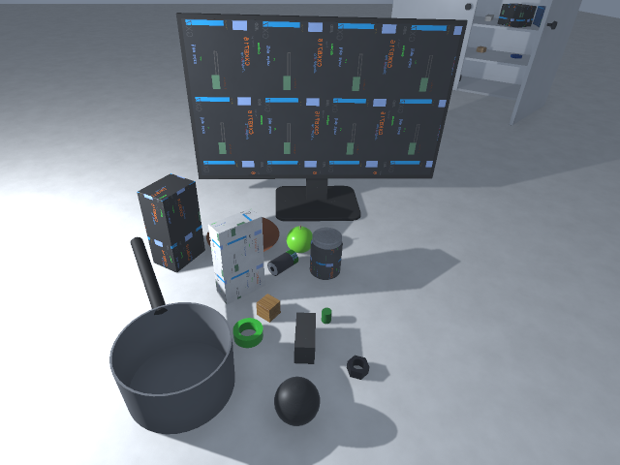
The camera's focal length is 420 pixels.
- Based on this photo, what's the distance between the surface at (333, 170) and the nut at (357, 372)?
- I get 549 millimetres.
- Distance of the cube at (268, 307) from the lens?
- Roughly 755 millimetres from the viewpoint.
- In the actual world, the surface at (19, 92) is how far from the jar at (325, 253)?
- Approximately 1750 millimetres.
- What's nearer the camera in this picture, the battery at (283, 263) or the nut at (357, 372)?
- The nut is in front.
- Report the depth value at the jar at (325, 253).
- Its depth is about 821 millimetres.
